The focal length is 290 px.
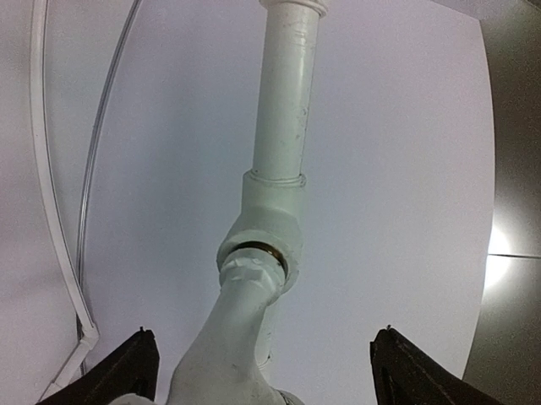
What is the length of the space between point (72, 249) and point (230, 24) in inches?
23.72

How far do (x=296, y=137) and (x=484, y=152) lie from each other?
0.677 metres

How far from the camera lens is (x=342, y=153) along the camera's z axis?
0.572 meters

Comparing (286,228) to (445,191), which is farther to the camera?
(445,191)

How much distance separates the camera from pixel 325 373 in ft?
1.790

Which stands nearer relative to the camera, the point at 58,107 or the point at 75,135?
the point at 58,107

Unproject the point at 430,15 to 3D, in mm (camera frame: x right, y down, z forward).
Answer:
(450, -509, 585)

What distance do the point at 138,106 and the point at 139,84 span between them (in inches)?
2.20

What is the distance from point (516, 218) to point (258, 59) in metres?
0.776

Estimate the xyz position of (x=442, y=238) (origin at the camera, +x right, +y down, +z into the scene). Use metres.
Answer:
(0.391, 0.077, 0.555)

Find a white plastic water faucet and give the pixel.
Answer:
(241, 337)

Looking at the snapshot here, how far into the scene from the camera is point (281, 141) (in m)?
0.135

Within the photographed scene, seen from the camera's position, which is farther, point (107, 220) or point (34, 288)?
point (107, 220)

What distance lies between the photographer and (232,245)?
0.129 metres

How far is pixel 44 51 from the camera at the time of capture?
0.325 metres

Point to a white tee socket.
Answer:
[266, 219]

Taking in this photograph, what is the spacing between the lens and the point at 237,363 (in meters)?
0.075

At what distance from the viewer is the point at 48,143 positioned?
1.247 feet

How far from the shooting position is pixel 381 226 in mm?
562
